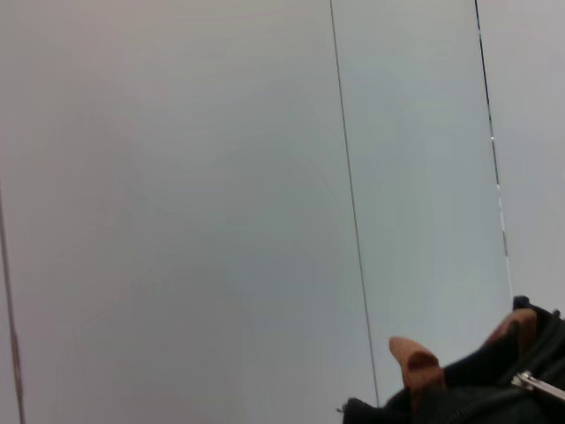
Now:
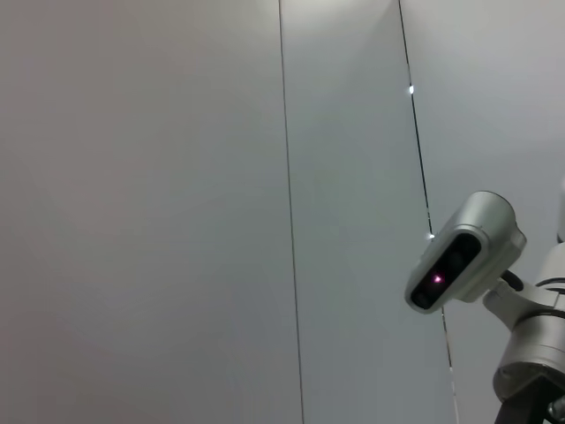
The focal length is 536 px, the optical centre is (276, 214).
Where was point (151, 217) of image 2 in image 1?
[192, 39]
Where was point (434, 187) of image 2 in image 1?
out of view
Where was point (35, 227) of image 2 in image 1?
[82, 54]
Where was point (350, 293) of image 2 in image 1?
[398, 109]
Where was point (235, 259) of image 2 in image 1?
[281, 79]
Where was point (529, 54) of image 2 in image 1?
out of view
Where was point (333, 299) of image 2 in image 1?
[381, 116]
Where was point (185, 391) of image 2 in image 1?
[247, 207]
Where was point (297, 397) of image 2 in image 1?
[351, 210]
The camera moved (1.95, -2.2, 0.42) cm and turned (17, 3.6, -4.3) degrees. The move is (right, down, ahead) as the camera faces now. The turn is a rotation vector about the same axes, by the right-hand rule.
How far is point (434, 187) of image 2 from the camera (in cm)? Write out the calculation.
Same point in image 1: out of view, so can't triangulate
Estimated depth: about 101.2 cm
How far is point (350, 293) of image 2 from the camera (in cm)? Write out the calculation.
Same point in image 1: (398, 109)
Lens distortion: small
With the camera's turn undone = (398, 109) rotated by (-17, -3.6, 4.3) degrees = (363, 278)
Parallax in y = 278 - 293 = -15 px
Pixels from centre = 278 - 214 = 64 px
Depth = (focal length * move down - pixels from centre * move ahead) / parallax = (536 * (-2.2) - 64 * 0.42) / (-15) = (-1179.2 - 26.88) / (-15) = -1206.08 / (-15) = 80.4 cm
